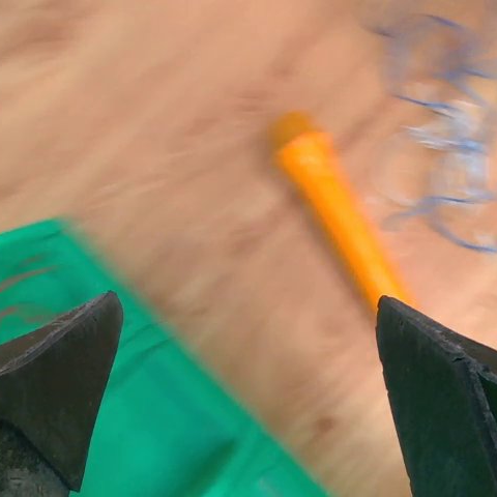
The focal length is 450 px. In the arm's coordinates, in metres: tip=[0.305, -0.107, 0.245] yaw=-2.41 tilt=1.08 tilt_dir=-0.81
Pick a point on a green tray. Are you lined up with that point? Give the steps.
Green tray: at (179, 444)
Spot straight below the gripper: (257, 326)
Error right in the picture ≈ -0.063 m
Error up in the picture ≈ -0.097 m
Picture right, in the arm's axes = (cos(yaw), sin(yaw)) = (cos(-2.41), sin(-2.41)) = (-0.744, -0.668)
Picture up, in the arm's axes = (-sin(yaw), cos(yaw)) = (0.668, -0.744)
Move = error right × picture right + error up × picture up = -0.063 × (-0.744, -0.668) + (-0.097) × (0.668, -0.744) = (-0.018, 0.114) m
Goal = tip + move = (0.305, -0.107) + (-0.018, 0.114) = (0.287, 0.007) m
Length of the move = √((-0.018)² + 0.114²) = 0.115 m
Lined up (within 0.02 m)? 0.115 ≥ 0.02, so no
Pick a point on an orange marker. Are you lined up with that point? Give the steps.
Orange marker: at (304, 152)
Spot straight below the gripper: (257, 326)
Error right in the picture ≈ 0.037 m
Error up in the picture ≈ 0.137 m
Picture right, in the arm's axes = (cos(yaw), sin(yaw)) = (cos(-2.41), sin(-2.41)) = (-0.744, -0.668)
Picture up, in the arm's axes = (-sin(yaw), cos(yaw)) = (0.668, -0.744)
Move = error right × picture right + error up × picture up = 0.037 × (-0.744, -0.668) + 0.137 × (0.668, -0.744) = (0.064, -0.127) m
Goal = tip + move = (0.305, -0.107) + (0.064, -0.127) = (0.369, -0.234) m
Length of the move = √(0.064² + (-0.127)²) = 0.142 m
Lined up (within 0.02 m)? 0.142 ≥ 0.02, so no
